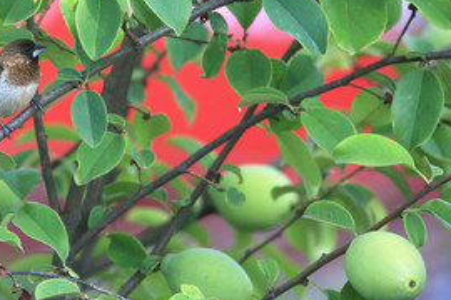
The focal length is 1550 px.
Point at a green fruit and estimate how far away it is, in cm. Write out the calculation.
Pixel: (209, 275)
Edge pixels: (164, 259), (253, 292)
Size in the image = √((253 - 164)² + (292 - 259)²) = 95 px
Physical size ≈ 8.2 cm
Depth = focal length · physical size / size in the image = 1550 · 8.2 / 95 = 133.8 cm
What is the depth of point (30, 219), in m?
1.269
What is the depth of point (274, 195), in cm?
156.6
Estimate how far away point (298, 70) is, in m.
1.385
